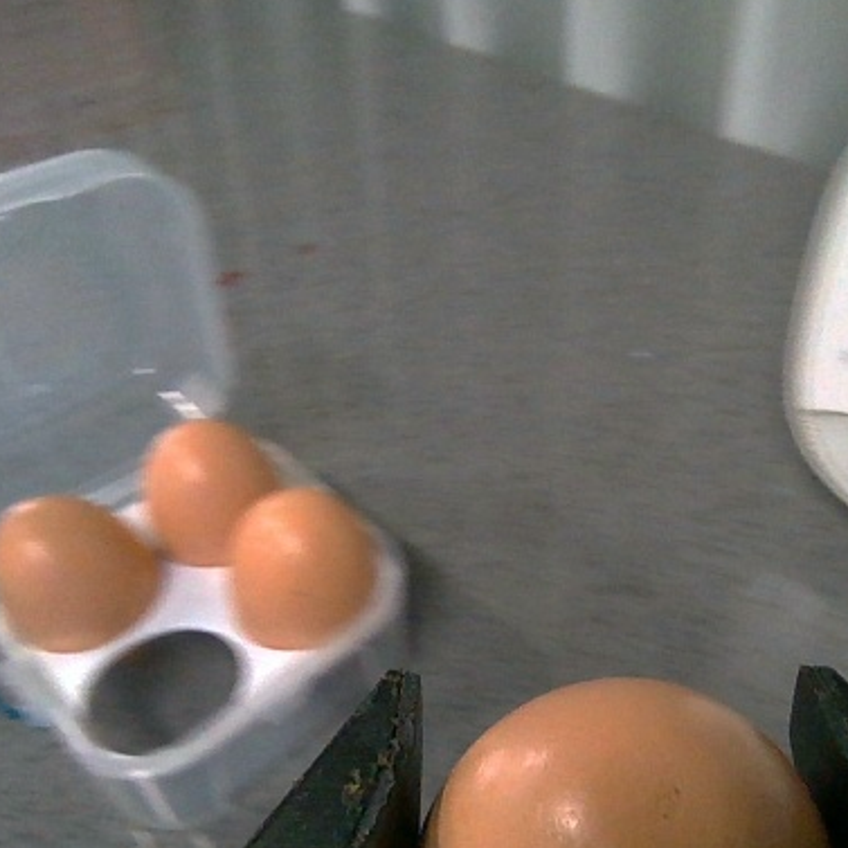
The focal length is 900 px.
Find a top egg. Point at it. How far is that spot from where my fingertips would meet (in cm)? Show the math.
Where the fingertips would meet: at (584, 700), depth ~ 10.0 cm
Top egg: at (205, 471), depth ~ 26.2 cm
Ahead = object depth - fingertip depth = 26.2 - 10.0 = 16.2 cm
Right of the fingertips ~ -9.8 cm
Down from the fingertips ~ -3.1 cm
Total distance = sqrt(ahead**2 + right**2 + down**2) = sqrt(16.2**2 + (-9.8)**2 + (-3.1)**2) = 19.2 cm
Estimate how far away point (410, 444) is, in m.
0.357
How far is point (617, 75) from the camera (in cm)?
64.8
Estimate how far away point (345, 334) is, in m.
0.419
